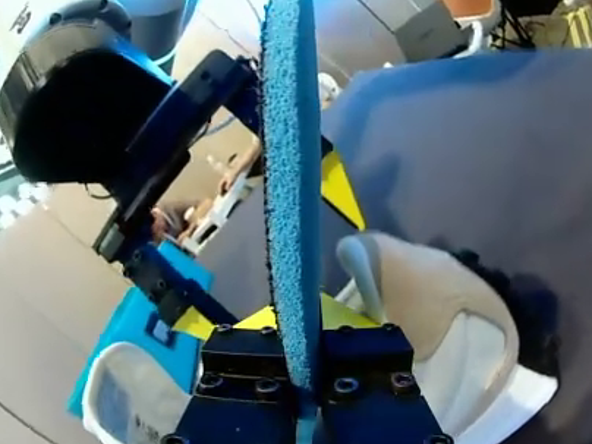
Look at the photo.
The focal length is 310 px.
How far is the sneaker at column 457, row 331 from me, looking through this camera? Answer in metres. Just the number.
0.085
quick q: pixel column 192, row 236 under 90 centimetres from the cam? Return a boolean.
False
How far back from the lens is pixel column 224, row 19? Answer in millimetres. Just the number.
1761
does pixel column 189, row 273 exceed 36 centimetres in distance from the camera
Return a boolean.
True
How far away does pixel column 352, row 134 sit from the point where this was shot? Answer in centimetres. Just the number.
56.5
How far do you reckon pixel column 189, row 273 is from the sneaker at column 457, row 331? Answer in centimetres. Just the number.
64.2
